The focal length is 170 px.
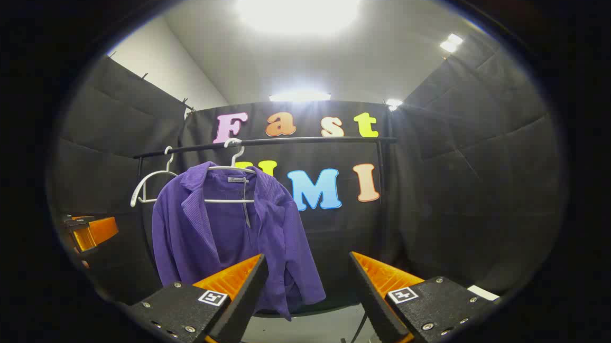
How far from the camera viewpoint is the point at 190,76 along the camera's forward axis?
1769 mm

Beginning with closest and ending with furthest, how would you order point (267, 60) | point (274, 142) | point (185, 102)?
1. point (274, 142)
2. point (185, 102)
3. point (267, 60)

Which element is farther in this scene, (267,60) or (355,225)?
(267,60)

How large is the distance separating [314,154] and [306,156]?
0.062 metres

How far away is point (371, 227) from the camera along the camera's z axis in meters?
1.018

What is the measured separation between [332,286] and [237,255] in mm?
898

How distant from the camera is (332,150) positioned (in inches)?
46.89

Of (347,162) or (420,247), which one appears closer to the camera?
(420,247)

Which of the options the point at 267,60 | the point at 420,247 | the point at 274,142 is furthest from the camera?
the point at 267,60

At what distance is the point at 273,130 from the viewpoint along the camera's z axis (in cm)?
123.2

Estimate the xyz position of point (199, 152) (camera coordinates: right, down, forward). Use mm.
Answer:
(-812, -176, 1111)

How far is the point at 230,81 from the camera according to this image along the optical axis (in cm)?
233.6

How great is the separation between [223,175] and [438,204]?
1001 mm

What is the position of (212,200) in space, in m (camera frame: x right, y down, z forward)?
(-0.234, 0.080, 0.375)

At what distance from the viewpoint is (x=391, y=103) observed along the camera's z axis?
139.0 cm

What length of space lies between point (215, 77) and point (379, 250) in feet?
11.393

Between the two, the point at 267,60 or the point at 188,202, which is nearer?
the point at 188,202

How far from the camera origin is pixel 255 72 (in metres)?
2.176

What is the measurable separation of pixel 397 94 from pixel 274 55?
2185 mm

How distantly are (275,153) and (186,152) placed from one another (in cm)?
71.5

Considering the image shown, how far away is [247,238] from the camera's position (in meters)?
0.441

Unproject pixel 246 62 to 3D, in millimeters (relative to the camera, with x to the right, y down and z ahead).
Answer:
(-881, -1880, 1913)

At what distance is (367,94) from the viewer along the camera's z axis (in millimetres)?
2584
